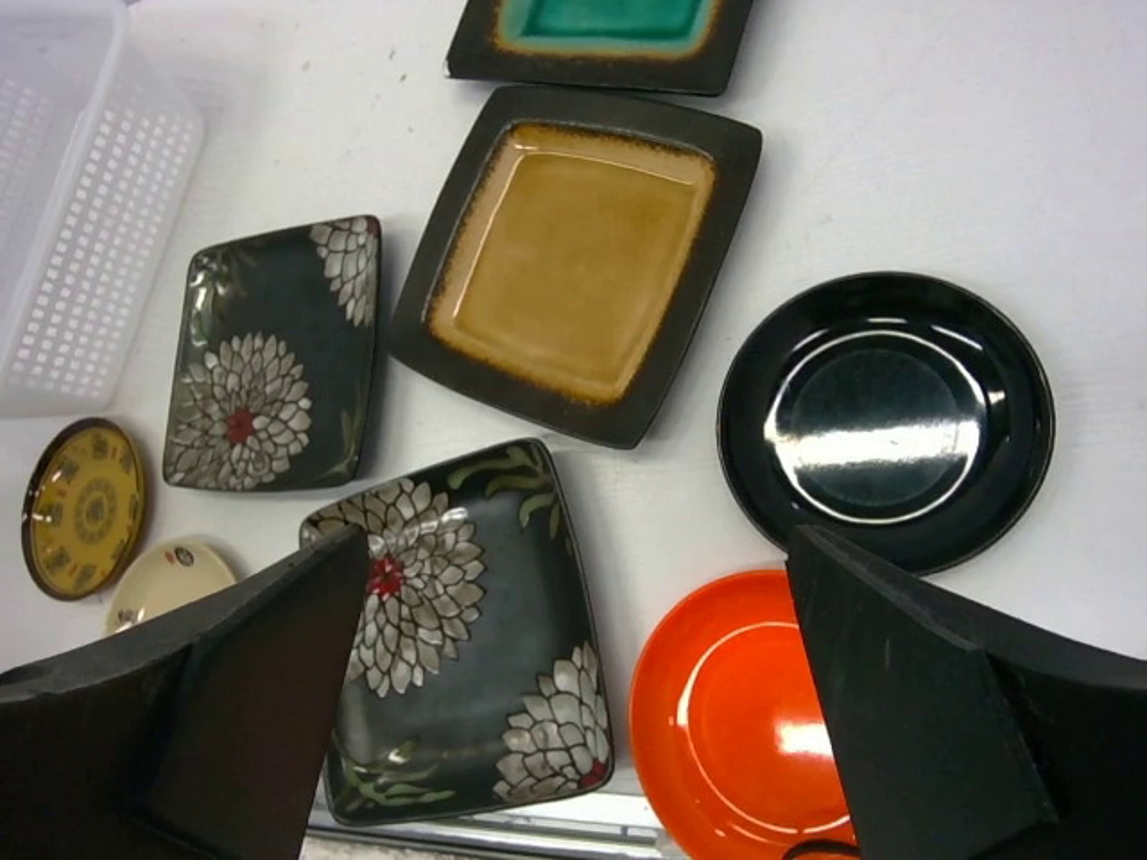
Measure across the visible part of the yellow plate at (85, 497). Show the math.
Actual size ≈ 14.7 cm
Opposite edges: (83, 420), (83, 595)
Apparent size = 595 − 420 = 175 px
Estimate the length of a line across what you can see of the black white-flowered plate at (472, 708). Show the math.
Actual size ≈ 19.2 cm
Opposite edges: (421, 471), (477, 810)
Apparent size = √((477 − 421)² + (810 − 471)²) = 344 px
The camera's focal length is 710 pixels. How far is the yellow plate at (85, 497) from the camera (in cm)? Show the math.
Depth = focal length × actual size ÷ apparent size = 710 × 14.7 ÷ 175 = 59.6 cm
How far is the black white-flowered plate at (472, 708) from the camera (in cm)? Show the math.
Depth = focal length × actual size ÷ apparent size = 710 × 19.2 ÷ 344 = 39.6 cm
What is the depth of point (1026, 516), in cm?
31.5
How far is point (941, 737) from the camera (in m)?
0.09
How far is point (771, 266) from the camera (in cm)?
38.4
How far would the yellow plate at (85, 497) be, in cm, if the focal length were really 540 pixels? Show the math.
Depth = focal length × actual size ÷ apparent size = 540 × 14.7 ÷ 175 = 45.4 cm
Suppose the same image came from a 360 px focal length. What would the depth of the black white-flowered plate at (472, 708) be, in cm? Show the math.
Depth = focal length × actual size ÷ apparent size = 360 × 19.2 ÷ 344 = 20.1 cm
